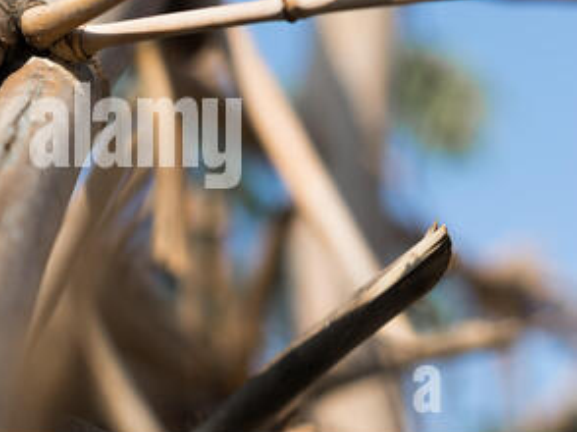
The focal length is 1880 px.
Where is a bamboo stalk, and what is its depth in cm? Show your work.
Position in the image: (303, 165)
Edges: (228, 32), (397, 334)
Span in pixels = √((397 - 228)² + (334 - 32)²) = 346 px
Real span ≈ 22.4 cm
Depth = focal length · real span / span in pixels = 1880 · 22.4 / 346 = 121.7 cm
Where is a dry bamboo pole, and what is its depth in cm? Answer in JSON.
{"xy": [354, 169], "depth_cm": 150.5}
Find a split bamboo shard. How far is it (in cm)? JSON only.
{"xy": [334, 336], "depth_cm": 82.2}
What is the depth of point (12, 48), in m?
0.815
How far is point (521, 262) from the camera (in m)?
1.852
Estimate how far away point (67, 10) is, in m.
0.807
